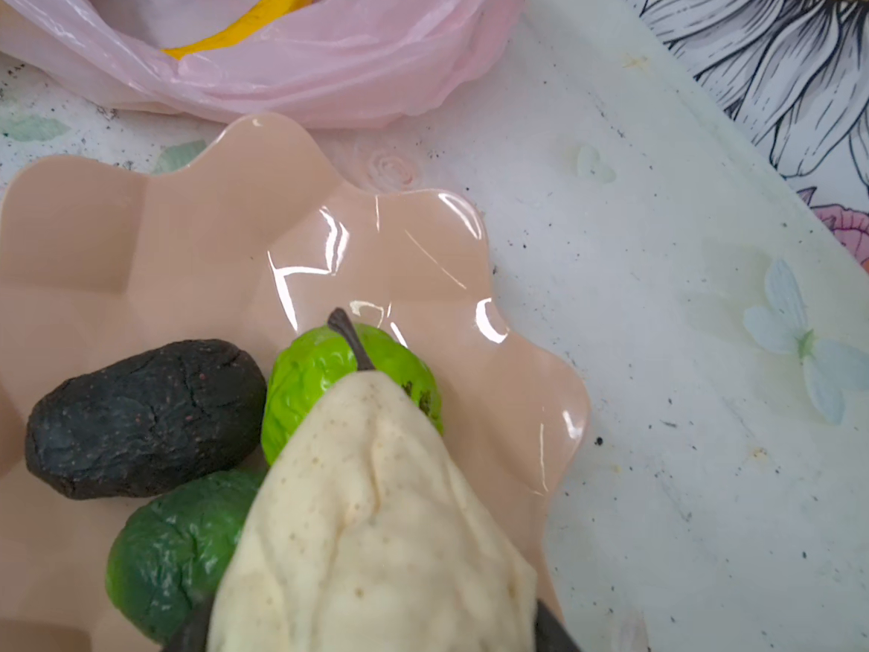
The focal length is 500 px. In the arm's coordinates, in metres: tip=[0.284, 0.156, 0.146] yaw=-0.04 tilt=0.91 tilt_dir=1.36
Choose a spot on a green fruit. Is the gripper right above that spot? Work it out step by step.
Green fruit: pixel (172, 548)
Where the gripper would land: (363, 628)
Error right in the image ≈ -0.045 m
Error up in the image ≈ 0.016 m
Image right, in the arm's axes = (cos(yaw), sin(yaw)) = (cos(-0.04), sin(-0.04)) = (0.999, -0.040)
Image up, in the arm's axes = (-sin(yaw), cos(yaw)) = (0.040, 0.999)
Move = error right * image right + error up * image up = -0.045 * (0.999, -0.040) + 0.016 * (0.040, 0.999) = (-0.044, 0.018) m
Goal = tip + move = (0.284, 0.156) + (-0.044, 0.018) = (0.240, 0.174) m
Distance to move = sqrt((-0.044)^2 + 0.018^2) = 0.048 m
Lined up (within 0.02 m)? 0.048 >= 0.02, so no
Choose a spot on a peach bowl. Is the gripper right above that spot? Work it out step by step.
Peach bowl: pixel (231, 248)
Where the gripper would land: (363, 628)
Error right in the image ≈ -0.042 m
Error up in the image ≈ 0.146 m
Image right, in the arm's axes = (cos(yaw), sin(yaw)) = (cos(-0.04), sin(-0.04)) = (0.999, -0.040)
Image up, in the arm's axes = (-sin(yaw), cos(yaw)) = (0.040, 0.999)
Move = error right * image right + error up * image up = -0.042 * (0.999, -0.040) + 0.146 * (0.040, 0.999) = (-0.036, 0.148) m
Goal = tip + move = (0.284, 0.156) + (-0.036, 0.148) = (0.248, 0.304) m
Distance to move = sqrt((-0.036)^2 + 0.148^2) = 0.152 m
Lined up (within 0.02 m)? 0.152 >= 0.02, so no
